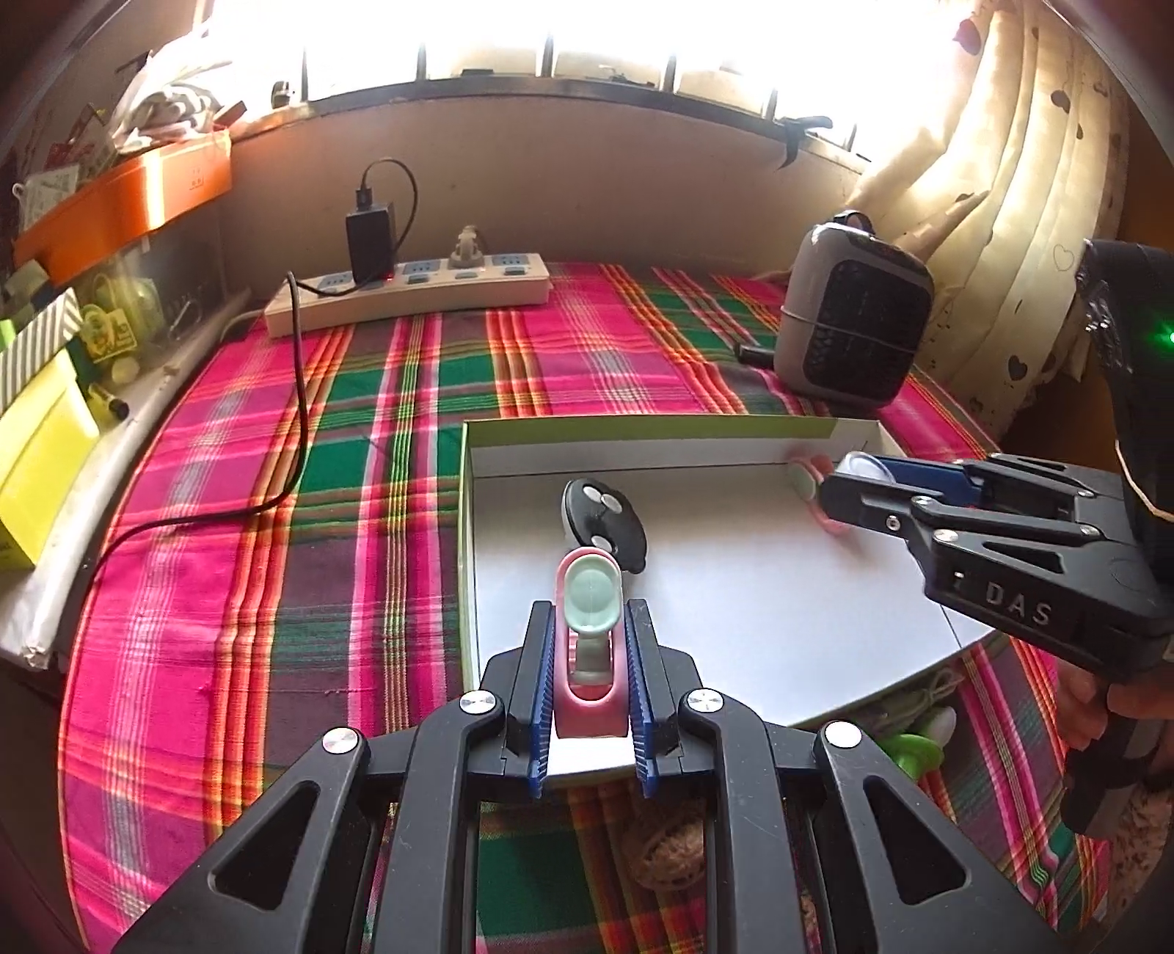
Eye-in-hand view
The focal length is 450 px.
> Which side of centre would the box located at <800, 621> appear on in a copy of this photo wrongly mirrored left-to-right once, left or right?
left
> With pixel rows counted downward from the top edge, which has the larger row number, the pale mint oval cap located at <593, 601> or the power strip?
the pale mint oval cap
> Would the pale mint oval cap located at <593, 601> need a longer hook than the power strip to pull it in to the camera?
no
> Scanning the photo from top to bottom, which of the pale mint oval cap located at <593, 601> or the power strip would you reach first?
the power strip
